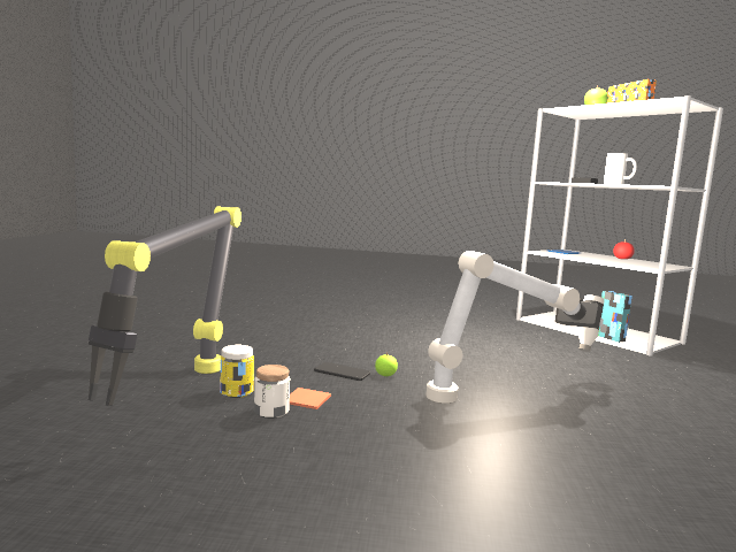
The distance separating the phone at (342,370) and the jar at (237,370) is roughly 0.3 metres.
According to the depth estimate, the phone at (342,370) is 1.4 metres from the camera.
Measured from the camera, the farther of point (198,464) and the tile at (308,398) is the tile at (308,398).
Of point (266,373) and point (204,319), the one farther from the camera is point (204,319).
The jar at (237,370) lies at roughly 1.2 metres from the camera.
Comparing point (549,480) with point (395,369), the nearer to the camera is point (549,480).
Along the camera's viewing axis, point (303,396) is 1.2 metres out.
